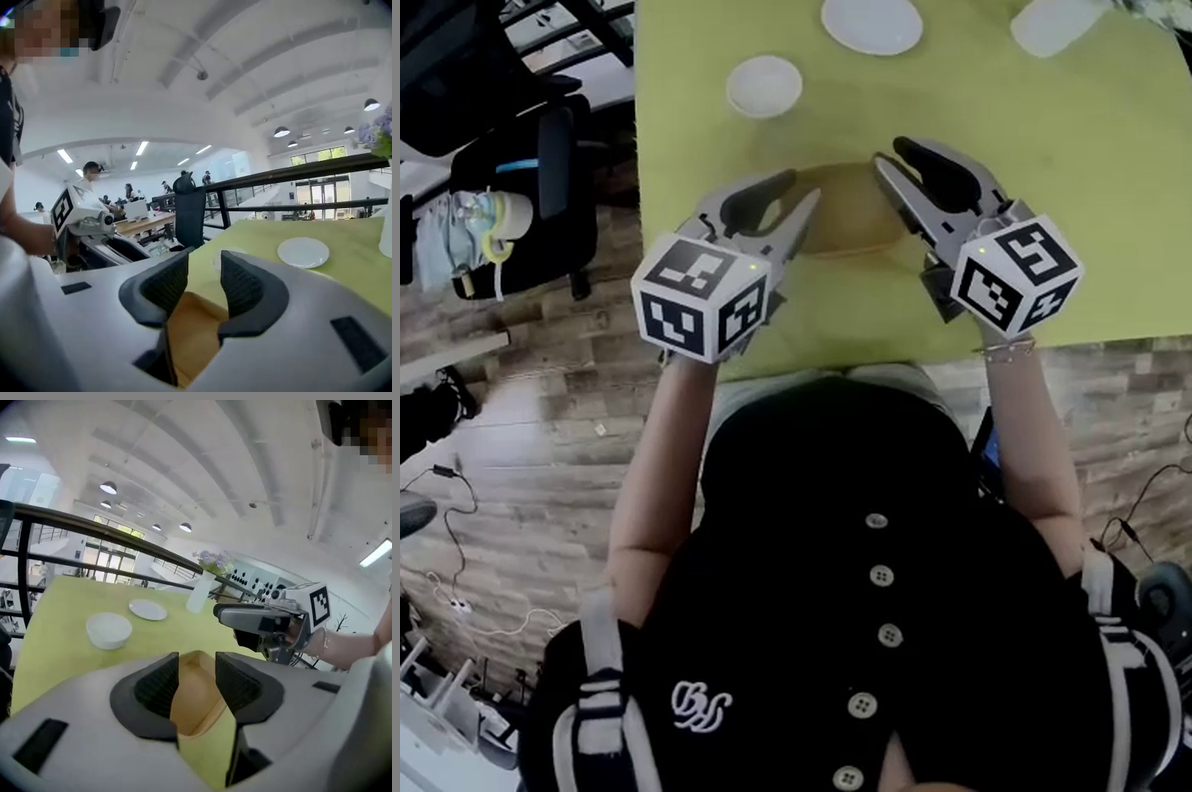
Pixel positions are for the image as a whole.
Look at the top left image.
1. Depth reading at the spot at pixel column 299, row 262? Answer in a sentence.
It's 0.21 metres away.
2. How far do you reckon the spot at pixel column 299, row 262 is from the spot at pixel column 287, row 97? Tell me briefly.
Best guess: 4.84 metres.
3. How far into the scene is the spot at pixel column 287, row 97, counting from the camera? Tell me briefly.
Around 2.38 metres.
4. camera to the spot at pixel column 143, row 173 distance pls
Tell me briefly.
Around 4.65 metres.
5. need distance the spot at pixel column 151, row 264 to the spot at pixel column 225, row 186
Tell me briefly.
About 0.83 metres, straight-line.
